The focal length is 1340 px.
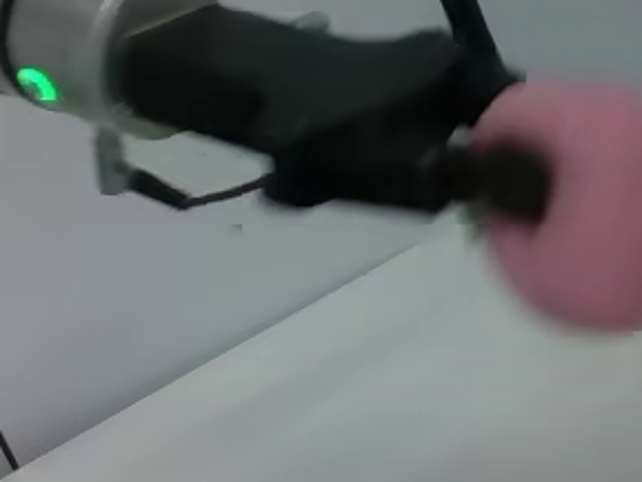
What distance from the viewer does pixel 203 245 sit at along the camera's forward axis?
919mm

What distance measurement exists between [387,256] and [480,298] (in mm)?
160

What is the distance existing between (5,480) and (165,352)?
13.1 centimetres

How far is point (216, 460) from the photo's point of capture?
753 millimetres

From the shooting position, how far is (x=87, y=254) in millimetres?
889

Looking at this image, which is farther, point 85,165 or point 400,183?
point 85,165

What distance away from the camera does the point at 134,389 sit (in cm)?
91.2

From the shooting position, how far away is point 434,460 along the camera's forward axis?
639 millimetres

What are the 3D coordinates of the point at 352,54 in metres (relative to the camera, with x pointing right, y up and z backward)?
(0.009, 0.054, -0.389)

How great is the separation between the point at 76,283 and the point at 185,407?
11.3 cm

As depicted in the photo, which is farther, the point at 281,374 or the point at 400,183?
the point at 281,374

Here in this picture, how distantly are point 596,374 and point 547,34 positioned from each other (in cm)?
31.0

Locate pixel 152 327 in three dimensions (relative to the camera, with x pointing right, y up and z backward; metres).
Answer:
(-0.113, -0.058, -0.912)

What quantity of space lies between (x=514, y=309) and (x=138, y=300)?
26.5 centimetres

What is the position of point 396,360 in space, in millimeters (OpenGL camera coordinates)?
(44, -70, -781)

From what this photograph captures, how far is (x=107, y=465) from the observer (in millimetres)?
814

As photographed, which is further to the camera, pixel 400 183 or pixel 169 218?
pixel 169 218

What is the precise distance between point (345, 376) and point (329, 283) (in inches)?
6.85

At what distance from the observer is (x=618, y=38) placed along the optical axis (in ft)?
2.664

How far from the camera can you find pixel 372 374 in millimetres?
777

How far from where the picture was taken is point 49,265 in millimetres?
880
